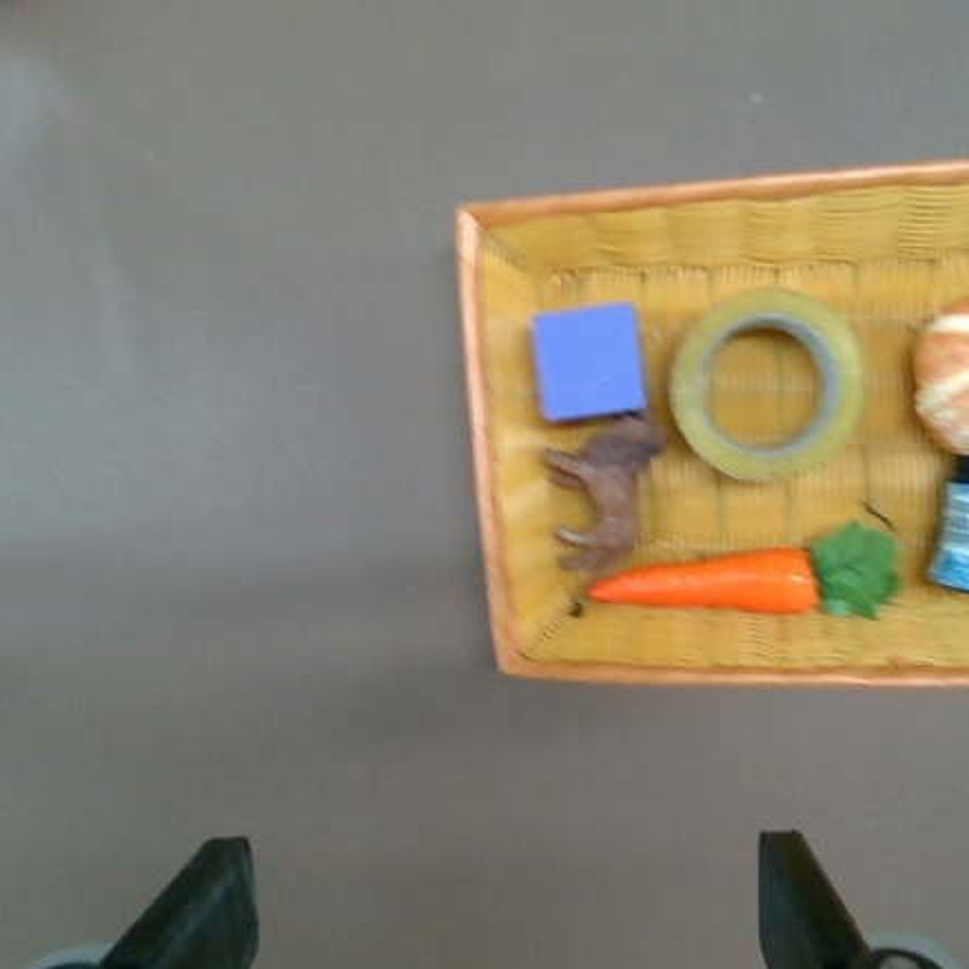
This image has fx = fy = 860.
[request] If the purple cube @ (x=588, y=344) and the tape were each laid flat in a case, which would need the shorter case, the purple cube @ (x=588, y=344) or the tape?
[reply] the purple cube
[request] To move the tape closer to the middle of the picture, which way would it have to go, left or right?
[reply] left
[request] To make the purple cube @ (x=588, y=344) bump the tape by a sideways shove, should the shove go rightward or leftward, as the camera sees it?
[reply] rightward
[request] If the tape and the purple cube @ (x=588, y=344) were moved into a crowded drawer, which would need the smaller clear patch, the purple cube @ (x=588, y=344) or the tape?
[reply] the purple cube
